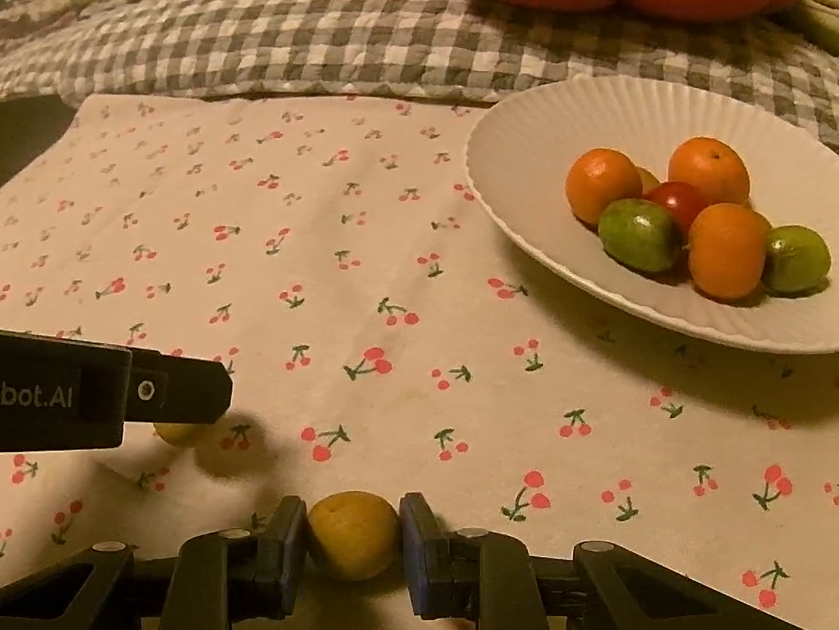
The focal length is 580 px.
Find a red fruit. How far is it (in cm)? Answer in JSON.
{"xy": [682, 200], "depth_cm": 20.1}
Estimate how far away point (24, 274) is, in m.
0.30
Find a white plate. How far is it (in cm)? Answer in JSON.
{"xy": [523, 148], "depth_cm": 25.0}
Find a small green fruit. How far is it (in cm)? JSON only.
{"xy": [639, 232], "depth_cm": 19.1}
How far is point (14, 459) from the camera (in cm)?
21.2
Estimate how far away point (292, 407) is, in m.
0.21
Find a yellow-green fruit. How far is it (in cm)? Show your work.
Position in the image: (352, 528)
Endpoints: (354, 491), (354, 581)
Apparent span = 581 - 491 = 90 px
Physical span: about 2.1 cm
Distance from the camera = focal length * physical span / apparent span = 580 * 2.1 / 90 = 13.5 cm
